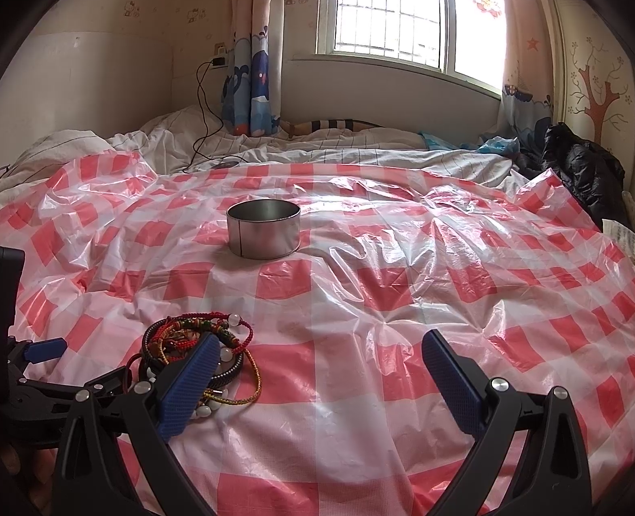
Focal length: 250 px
I'd like the distance from the camera to the spot at x=210, y=367. [millimetres] Roughly is fine.
It's about 91 mm away.
How long would a straight line from the spot at x=488, y=375 to the spot at x=177, y=416 be, in millimetres? Roughly is fine.
approx 197 mm
Taking 70 mm as the threshold, is the spot at x=289, y=451 beyond it from the camera?
Yes.
From the camera's point of view, is the spot at x=120, y=202 or the spot at x=378, y=469 farther away?
I think the spot at x=120, y=202.
